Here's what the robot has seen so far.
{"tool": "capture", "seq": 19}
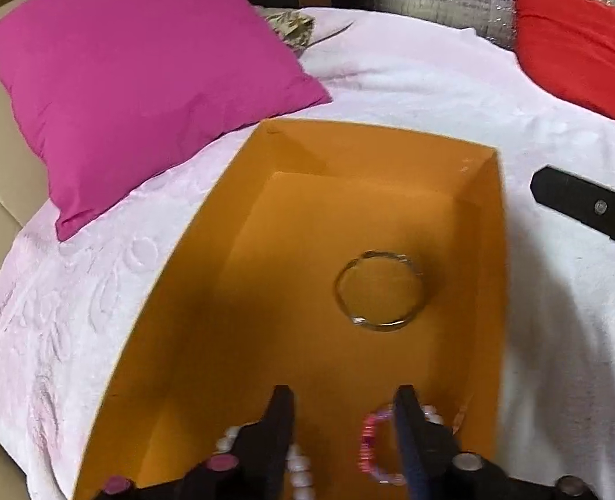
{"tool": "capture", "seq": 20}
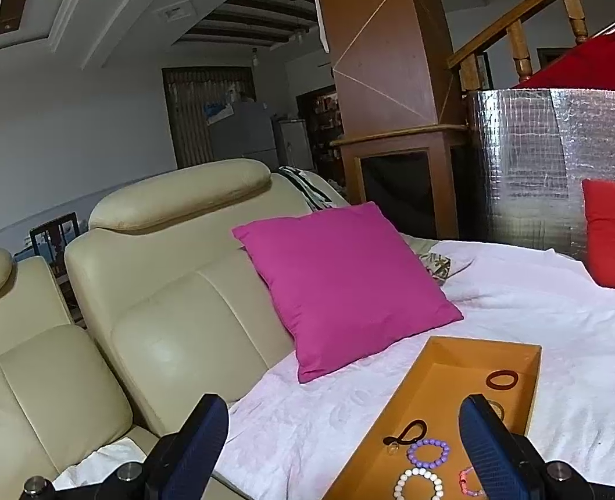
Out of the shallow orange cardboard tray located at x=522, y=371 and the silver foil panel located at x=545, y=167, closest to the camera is the shallow orange cardboard tray.
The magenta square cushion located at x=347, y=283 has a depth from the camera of 70.3 centimeters.
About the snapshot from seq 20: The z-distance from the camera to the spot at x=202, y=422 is 9.6 centimeters.
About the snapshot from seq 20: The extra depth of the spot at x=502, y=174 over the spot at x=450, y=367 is 58.3 centimeters.
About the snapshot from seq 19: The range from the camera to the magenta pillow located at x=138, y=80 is 32.6 centimeters.
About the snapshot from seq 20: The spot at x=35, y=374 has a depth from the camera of 54.5 centimeters.
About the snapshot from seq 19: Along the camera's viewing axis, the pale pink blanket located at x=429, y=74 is 51.0 centimeters out.
